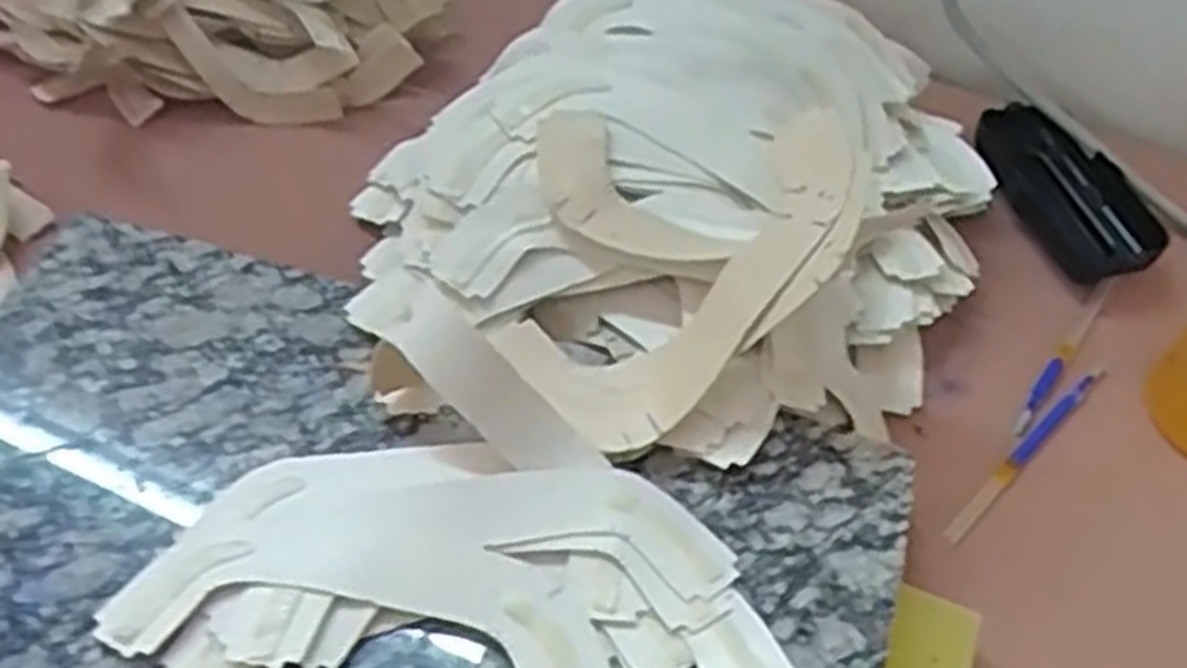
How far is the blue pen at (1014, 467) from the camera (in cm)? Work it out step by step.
Opposite edges: (1097, 369), (947, 540)
True size across the view ~ 9.6 cm
Size in pixels = sqrt((1097 - 947)**2 + (540 - 369)**2) = 227 px
Focal length ~ 1090 px
Distance = focal length * true size / size in pixels = 1090 * 9.6 / 227 = 46.1 cm
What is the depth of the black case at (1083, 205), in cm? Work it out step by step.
Opposite edges: (1009, 103), (1140, 270)
True size across the view ~ 10.7 cm
Size in pixels = sqrt((1140 - 1009)**2 + (270 - 103)**2) = 212 px
Distance = focal length * true size / size in pixels = 1090 * 10.7 / 212 = 55.0 cm
